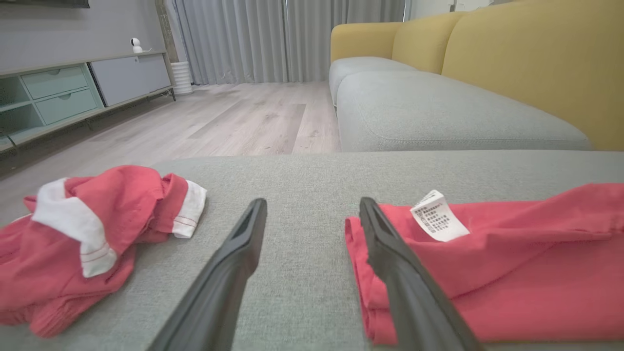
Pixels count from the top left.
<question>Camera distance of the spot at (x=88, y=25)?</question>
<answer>186.1cm</answer>
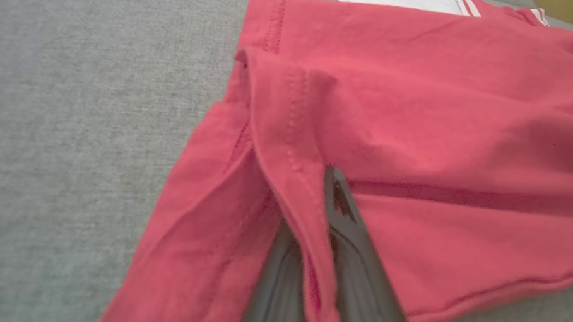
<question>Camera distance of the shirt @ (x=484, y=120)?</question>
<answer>10.4cm</answer>
